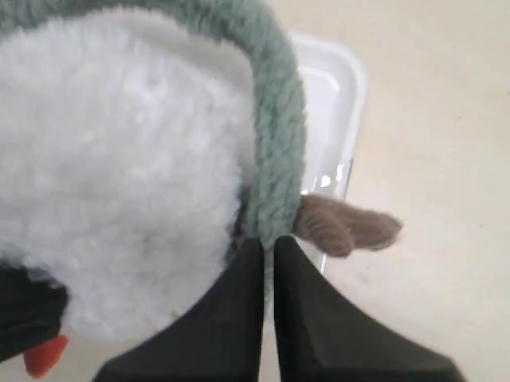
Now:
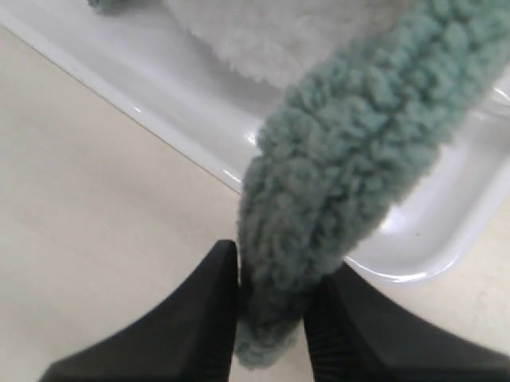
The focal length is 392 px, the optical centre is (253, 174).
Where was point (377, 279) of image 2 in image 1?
hidden
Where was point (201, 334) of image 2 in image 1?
on the gripper
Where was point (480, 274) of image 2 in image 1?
hidden
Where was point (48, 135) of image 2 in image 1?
out of view
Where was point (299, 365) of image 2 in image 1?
hidden
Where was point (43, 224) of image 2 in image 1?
out of view
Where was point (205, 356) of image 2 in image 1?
on the gripper
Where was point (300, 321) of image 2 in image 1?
on the gripper
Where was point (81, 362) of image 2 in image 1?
on the gripper
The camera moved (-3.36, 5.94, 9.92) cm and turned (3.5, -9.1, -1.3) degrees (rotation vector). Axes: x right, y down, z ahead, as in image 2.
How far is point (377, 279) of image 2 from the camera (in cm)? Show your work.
In image 1: hidden, so can't triangulate
Estimated depth ≈ 16.9 cm
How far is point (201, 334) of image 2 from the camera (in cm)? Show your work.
In image 1: it moves with the camera, so can't triangulate
Estimated depth ≈ 6.5 cm
